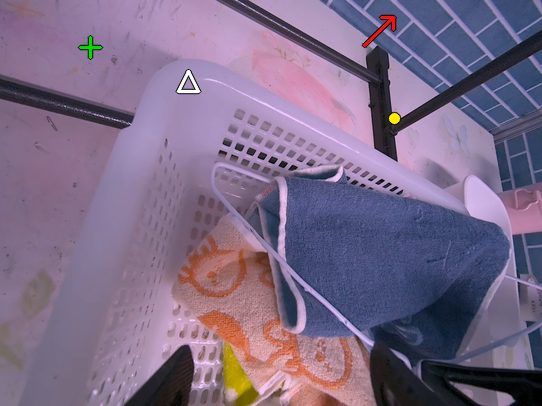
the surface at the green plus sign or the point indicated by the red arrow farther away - The point indicated by the red arrow
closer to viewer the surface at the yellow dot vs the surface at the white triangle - The surface at the white triangle
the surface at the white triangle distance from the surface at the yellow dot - 40 centimetres
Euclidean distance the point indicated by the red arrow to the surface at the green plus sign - 48 centimetres
